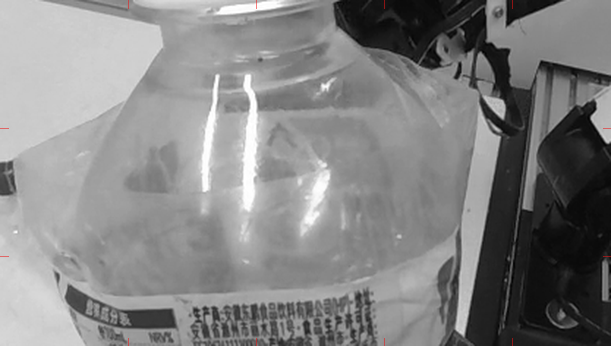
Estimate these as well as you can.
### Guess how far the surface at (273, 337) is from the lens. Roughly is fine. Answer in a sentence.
The depth is 8 centimeters.

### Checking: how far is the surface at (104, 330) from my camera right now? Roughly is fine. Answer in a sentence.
The camera is 8 centimeters from the surface at (104, 330).

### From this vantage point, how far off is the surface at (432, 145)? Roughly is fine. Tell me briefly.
9 centimeters, roughly.

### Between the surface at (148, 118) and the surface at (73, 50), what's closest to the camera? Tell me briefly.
the surface at (148, 118)

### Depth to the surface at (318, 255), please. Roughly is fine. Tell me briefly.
Somewhere near 7 centimeters.

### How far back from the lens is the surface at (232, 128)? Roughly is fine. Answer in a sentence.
The depth is 8 centimeters.

